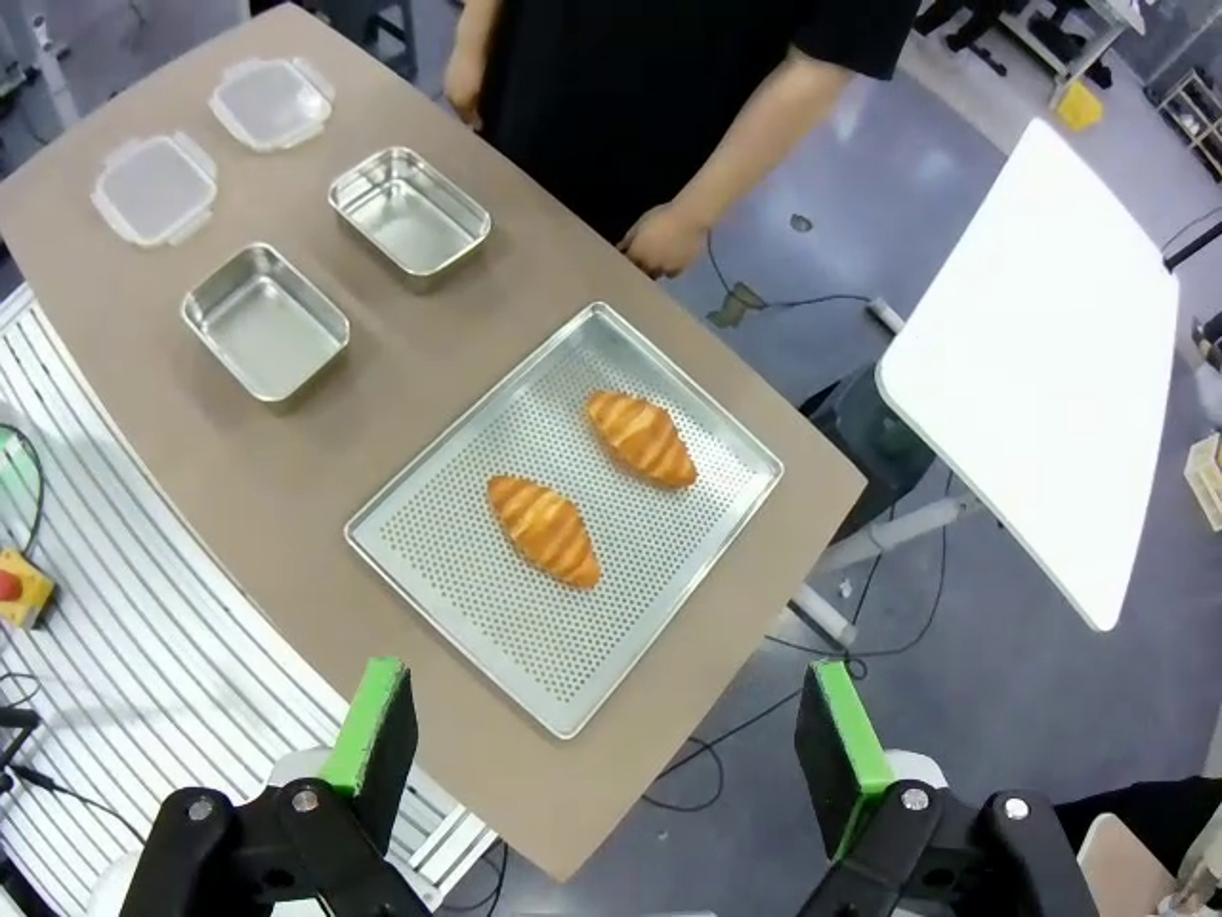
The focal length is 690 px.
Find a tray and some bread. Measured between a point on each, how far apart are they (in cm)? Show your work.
Tray: at (558, 648), depth ~ 68.0 cm
Bread: at (545, 526), depth ~ 67.2 cm
Offset across the image ~ 12.5 cm
Depth offset = 68.0 - 67.2 = 0.8 cm
Total distance = sqrt(offset across the image**2 + depth offset**2) = sqrt(12.5**2 + 0.8**2) = 12.5 cm
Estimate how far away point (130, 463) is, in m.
0.73
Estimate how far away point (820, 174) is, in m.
2.34
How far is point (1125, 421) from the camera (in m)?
1.06
